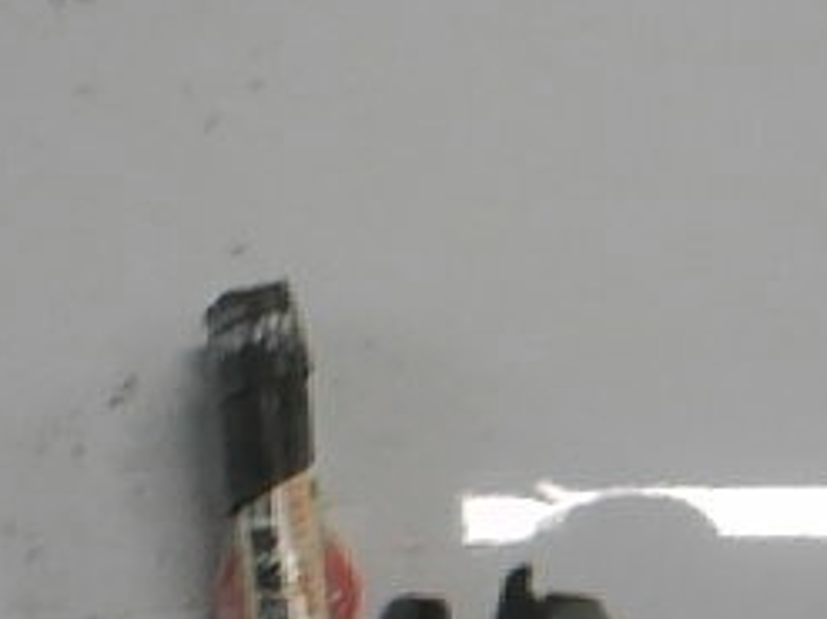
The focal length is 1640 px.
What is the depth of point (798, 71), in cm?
38.6
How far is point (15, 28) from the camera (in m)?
0.37
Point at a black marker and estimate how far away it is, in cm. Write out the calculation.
Location: (279, 617)
Endpoints: (231, 534), (321, 525)
Apparent span = sqrt((321 - 231)^2 + (534 - 525)^2) = 90 px
True span: about 1.8 cm
Depth = focal length * true span / apparent span = 1640 * 1.8 / 90 = 32.8 cm
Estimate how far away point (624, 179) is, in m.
0.38
